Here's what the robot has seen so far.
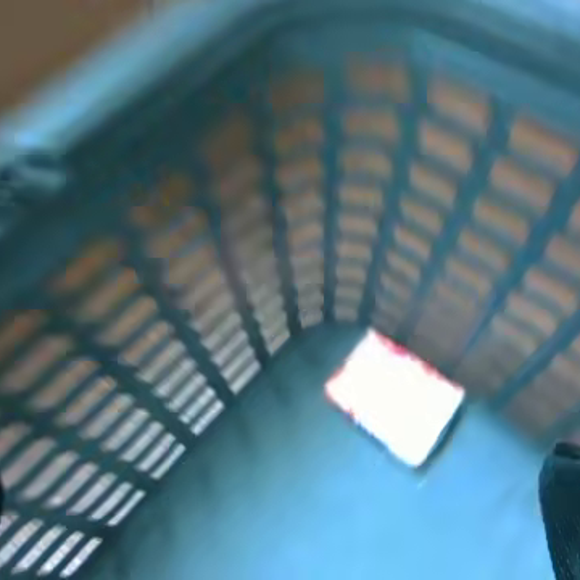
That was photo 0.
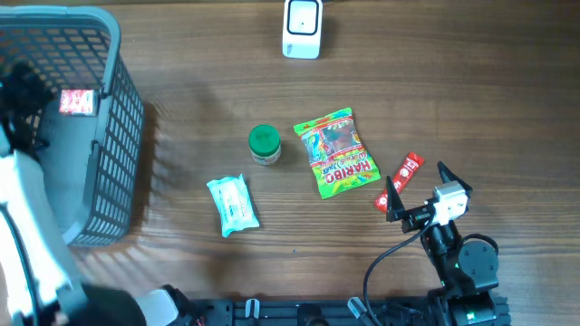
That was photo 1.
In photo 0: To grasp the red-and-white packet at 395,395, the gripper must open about 75 millimeters.
